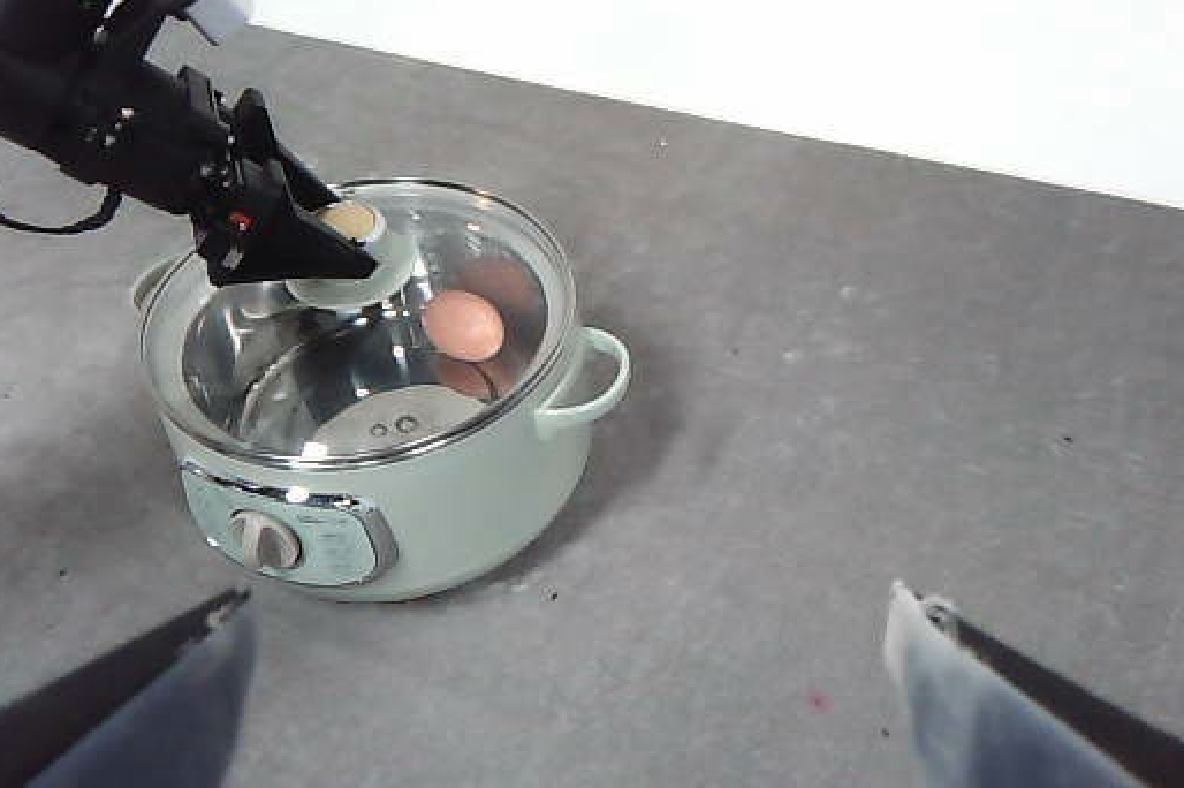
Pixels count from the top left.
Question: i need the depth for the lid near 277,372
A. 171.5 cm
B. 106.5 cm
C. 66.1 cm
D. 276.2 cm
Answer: C.

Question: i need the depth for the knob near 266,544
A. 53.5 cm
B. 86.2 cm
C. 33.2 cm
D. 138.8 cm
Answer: A.

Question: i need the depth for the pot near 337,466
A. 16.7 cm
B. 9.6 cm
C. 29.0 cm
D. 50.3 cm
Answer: D.

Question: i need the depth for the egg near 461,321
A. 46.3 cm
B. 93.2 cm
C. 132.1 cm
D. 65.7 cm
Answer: D.

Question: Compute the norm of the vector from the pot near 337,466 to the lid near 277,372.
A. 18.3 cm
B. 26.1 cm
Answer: A.

